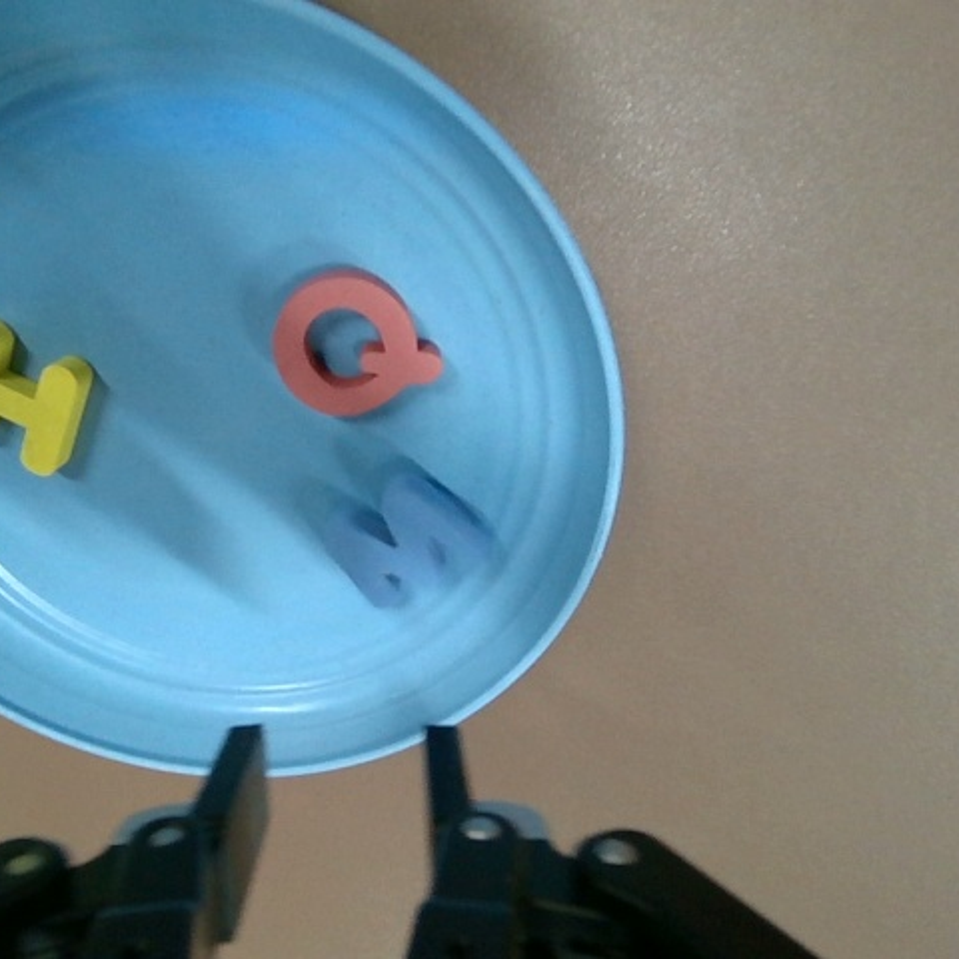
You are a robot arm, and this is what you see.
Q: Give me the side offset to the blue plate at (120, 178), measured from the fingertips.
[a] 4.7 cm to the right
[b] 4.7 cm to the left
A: [b] 4.7 cm to the left
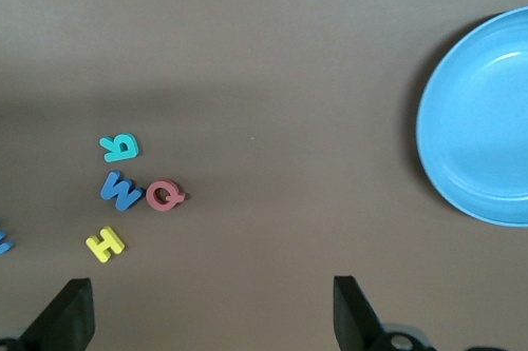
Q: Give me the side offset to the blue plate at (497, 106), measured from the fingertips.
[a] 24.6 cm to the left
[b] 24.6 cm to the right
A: [b] 24.6 cm to the right
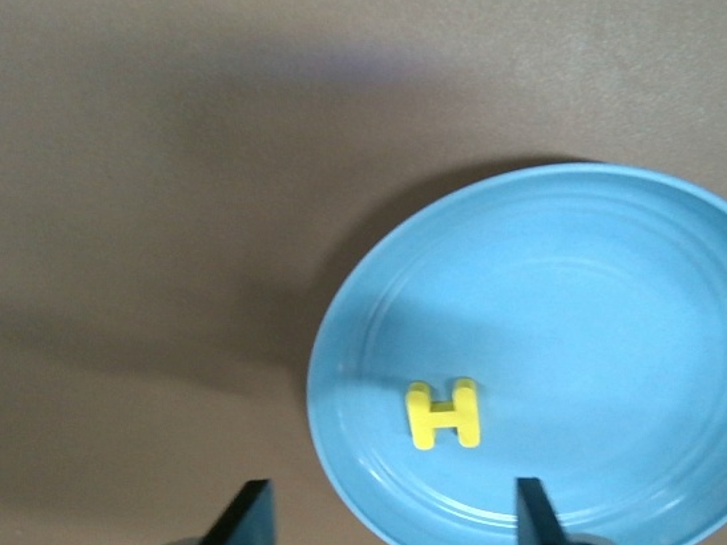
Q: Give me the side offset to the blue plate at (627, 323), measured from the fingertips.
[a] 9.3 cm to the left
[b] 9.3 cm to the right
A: [b] 9.3 cm to the right
